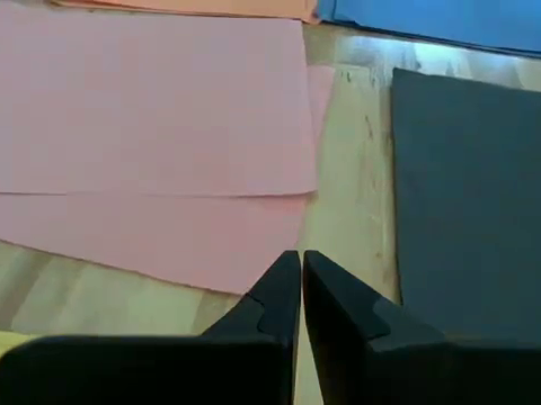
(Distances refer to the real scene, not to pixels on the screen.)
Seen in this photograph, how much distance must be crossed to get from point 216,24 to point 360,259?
262mm

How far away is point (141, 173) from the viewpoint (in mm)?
242

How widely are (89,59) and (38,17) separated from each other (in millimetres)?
96

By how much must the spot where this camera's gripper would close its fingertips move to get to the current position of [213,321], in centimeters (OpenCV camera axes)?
(-3.9, 4.1, 7.9)

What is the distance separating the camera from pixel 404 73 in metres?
0.312

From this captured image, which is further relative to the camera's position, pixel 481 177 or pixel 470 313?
pixel 481 177

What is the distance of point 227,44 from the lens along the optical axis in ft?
1.068

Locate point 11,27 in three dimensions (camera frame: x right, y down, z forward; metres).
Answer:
(-0.241, -0.163, 0.336)

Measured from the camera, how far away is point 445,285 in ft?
0.662

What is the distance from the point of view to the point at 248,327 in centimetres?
6.0

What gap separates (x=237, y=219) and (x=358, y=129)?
0.383ft

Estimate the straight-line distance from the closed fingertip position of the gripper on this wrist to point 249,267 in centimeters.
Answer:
10.0

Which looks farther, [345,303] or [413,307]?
[413,307]

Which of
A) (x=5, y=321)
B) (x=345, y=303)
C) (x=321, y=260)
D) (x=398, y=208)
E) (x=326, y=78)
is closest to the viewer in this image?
(x=345, y=303)

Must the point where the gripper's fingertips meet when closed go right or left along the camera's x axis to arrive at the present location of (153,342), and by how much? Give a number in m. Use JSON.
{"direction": "left", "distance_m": 0.020}

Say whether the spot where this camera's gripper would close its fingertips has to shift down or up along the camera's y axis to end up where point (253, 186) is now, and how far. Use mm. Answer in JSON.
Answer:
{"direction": "up", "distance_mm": 31}

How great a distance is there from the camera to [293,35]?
33.6cm

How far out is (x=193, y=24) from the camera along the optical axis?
34.4 cm

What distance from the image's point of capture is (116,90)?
288 mm

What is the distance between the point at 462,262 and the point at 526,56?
0.262m

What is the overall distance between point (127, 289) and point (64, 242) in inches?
2.01

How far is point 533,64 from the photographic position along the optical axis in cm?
34.2

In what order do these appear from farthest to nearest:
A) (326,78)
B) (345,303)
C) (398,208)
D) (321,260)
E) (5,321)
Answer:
(326,78)
(398,208)
(5,321)
(321,260)
(345,303)

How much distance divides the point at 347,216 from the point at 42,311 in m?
0.178

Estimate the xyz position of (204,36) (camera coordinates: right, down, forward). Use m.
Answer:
(-0.060, -0.152, 0.333)

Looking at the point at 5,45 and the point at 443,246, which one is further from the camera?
the point at 5,45

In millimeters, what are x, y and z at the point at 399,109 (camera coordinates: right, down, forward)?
(100, -72, 283)
